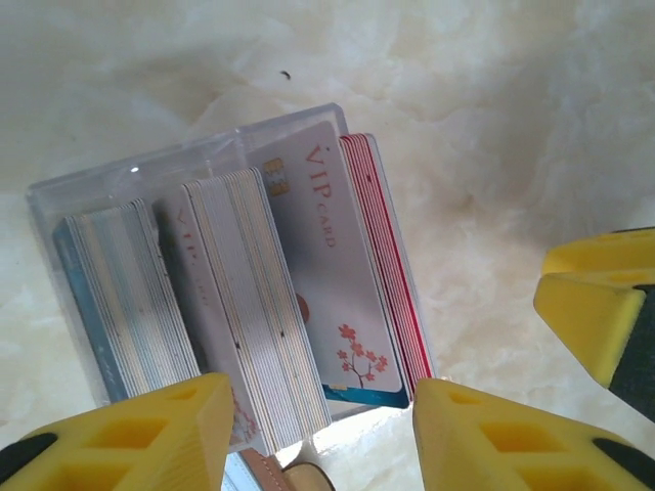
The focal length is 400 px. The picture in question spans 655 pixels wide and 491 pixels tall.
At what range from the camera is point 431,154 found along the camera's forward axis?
0.206 metres

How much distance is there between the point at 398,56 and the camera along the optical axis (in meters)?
0.199

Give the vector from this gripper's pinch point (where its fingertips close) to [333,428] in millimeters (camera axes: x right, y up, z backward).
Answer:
(5, -55, -107)

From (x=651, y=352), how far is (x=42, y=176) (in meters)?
0.228

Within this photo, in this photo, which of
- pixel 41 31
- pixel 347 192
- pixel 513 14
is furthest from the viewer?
pixel 513 14

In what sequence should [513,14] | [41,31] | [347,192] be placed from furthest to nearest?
[513,14], [41,31], [347,192]

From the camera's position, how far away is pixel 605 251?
0.591 ft

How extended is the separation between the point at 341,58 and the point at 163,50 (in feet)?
0.264

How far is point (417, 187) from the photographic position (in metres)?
0.205

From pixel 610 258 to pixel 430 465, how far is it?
151mm

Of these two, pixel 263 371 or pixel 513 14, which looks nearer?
pixel 263 371

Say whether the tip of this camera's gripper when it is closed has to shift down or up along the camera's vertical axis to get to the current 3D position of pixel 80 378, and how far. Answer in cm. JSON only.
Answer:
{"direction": "down", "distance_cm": 2.1}

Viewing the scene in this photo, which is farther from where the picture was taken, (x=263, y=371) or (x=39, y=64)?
(x=39, y=64)

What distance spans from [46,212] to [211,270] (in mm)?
89

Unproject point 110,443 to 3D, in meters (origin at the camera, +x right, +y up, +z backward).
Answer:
(-0.037, -0.034, -0.069)

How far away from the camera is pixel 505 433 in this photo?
71 millimetres

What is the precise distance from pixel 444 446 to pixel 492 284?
16.4cm

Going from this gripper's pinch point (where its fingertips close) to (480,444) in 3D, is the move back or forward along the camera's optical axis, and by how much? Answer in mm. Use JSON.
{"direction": "back", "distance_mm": 32}

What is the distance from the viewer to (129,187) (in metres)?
0.171

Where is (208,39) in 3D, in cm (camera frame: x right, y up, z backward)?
(-5.0, 9.3, -17.6)

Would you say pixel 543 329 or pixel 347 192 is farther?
pixel 543 329

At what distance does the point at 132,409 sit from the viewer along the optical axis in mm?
73

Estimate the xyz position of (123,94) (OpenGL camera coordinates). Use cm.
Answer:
(-8.4, 6.5, -16.9)

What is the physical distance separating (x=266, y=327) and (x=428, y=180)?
0.121 m

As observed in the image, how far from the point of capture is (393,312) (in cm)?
12.4

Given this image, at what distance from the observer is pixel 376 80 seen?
0.197 meters

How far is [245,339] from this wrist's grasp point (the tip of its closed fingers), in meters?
0.045
